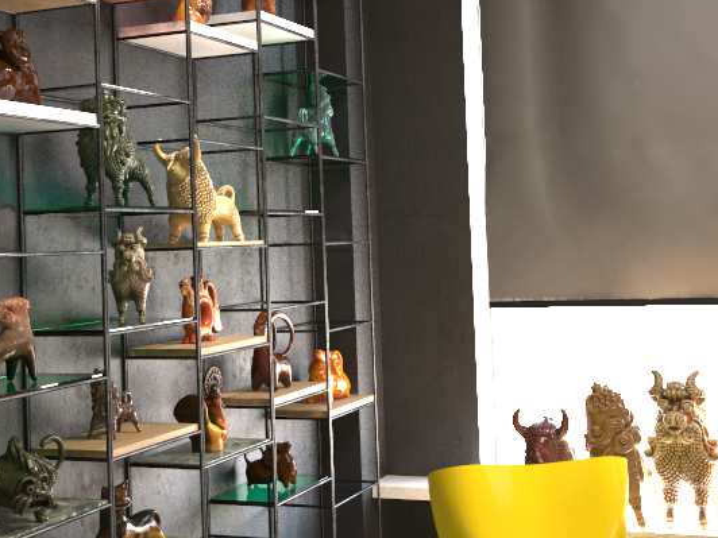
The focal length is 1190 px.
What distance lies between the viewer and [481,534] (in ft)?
12.3

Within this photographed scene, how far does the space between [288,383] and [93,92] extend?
1.37 meters

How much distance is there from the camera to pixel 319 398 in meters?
4.81

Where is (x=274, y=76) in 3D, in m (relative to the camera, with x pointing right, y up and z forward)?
(-0.34, 0.77, 4.71)

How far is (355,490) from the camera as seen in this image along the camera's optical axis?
202 inches

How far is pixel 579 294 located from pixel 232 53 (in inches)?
73.8

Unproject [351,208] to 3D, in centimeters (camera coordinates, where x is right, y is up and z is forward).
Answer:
(-3, 26, 510)

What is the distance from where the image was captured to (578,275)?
16.6 feet

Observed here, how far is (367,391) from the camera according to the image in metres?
5.22

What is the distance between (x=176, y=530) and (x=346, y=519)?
126 centimetres

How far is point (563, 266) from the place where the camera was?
5.07 metres

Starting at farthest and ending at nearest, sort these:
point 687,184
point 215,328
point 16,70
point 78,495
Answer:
point 687,184 > point 215,328 > point 78,495 > point 16,70

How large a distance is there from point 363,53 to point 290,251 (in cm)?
100

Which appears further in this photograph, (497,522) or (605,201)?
(605,201)

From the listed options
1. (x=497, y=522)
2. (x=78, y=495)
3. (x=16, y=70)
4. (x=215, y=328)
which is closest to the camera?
(x=16, y=70)

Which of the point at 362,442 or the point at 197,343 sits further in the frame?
the point at 362,442

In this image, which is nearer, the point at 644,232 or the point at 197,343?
the point at 197,343

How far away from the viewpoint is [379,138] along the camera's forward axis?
536 cm

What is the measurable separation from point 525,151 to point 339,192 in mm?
818

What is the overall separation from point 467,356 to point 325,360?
2.91ft

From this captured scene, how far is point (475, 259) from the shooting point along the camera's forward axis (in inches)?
208

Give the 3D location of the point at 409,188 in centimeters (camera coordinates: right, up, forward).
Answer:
(23, 36, 531)

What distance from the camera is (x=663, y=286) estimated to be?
493 centimetres
